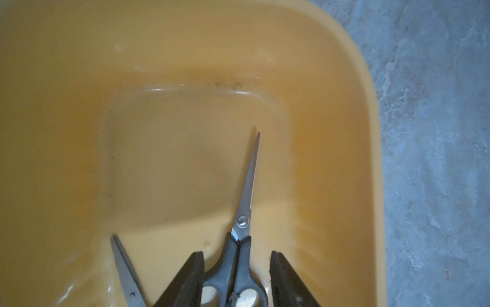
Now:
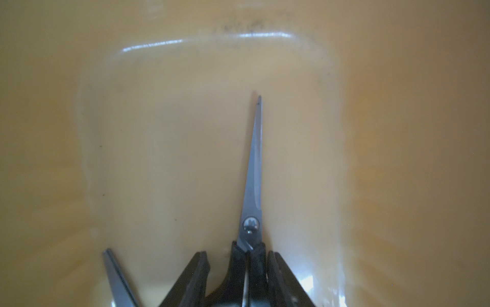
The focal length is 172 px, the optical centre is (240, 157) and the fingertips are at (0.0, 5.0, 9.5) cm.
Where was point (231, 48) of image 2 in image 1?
[219, 97]
